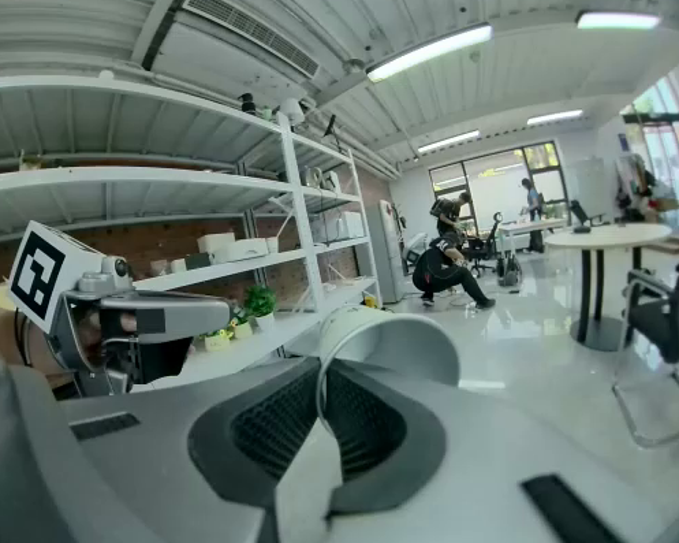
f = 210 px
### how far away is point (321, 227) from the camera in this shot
1.89 meters

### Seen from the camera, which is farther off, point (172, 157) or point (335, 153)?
point (335, 153)

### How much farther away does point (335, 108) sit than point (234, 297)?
0.91 meters

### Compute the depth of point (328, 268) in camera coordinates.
2.50 meters

